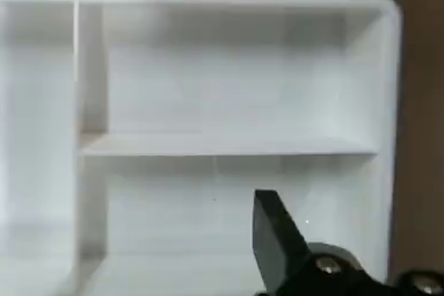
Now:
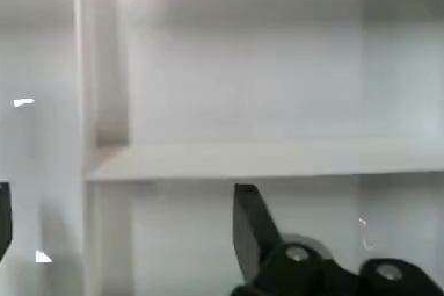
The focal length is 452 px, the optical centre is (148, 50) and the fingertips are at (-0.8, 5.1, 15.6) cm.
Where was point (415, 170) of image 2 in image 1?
[317, 152]
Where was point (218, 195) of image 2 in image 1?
[178, 170]
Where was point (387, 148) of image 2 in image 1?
[297, 135]
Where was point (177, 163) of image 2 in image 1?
[146, 144]
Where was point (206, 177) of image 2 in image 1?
[172, 155]
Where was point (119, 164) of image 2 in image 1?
[101, 145]
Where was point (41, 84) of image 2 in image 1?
[42, 84]
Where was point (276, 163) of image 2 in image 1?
[221, 145]
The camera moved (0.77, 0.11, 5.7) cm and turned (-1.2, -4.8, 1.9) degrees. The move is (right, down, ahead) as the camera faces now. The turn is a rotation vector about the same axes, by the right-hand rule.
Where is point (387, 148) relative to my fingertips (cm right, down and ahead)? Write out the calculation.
In image 1: (297, 135)
Lens distortion: small
Without the rotation = (297, 135) rotated by (1.2, 4.8, -1.9) degrees = (342, 122)
Shift in x = 342 - 387 = -45 px
Pixels from centre = 342 - 148 = 194 px
Depth = (focal length · move right - pixels from centre · move ahead) / shift = (452 · 0.77 - 194 · 5.7) / (-45) = (348.04 - 1105.8) / (-45) = -757.76 / (-45) = 16.8 cm
Right of the camera ≈ 9.0 cm
Down from the camera ≈ 3.7 cm
Offset = (right, down, depth) - fingertips = (9.0, 3.7, 16.8) - (-0.8, 5.1, 15.6) = (9.8, -1.4, 1.2) cm
If I closed now, would that point be between the fingertips? no
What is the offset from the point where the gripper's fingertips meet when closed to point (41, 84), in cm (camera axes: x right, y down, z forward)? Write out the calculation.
In image 1: (42, 84)
Lens distortion: small
Without the rotation = (42, 84) rotated by (1.2, 4.8, -1.9) degrees = (82, 77)
Shift in x = 82 - 41 = 41 px
Pixels from centre = 82 - 148 = -66 px
Depth = (focal length · move right - pixels from centre · move ahead) / shift = (452 · 0.77 - (-66) · 5.7) / 41 = (348.04 - (-376.2)) / 41 = 724.24 / 41 = 17.7 cm
Right of the camera = (x - centre x) · depth / focal length = (41 - 148) · 17.7 / 452 = -4.2 cm
Down from the camera = (y - centre y) · depth / focal length = (84 - 50) · 17.7 / 452 = 1.3 cm
Offset = (right, down, depth) - fingertips = (-4.2, 1.3, 17.7) - (-0.8, 5.1, 15.6) = (-3.4, -3.8, 2.1) cm
If I closed now, would that point be between the fingertips? no
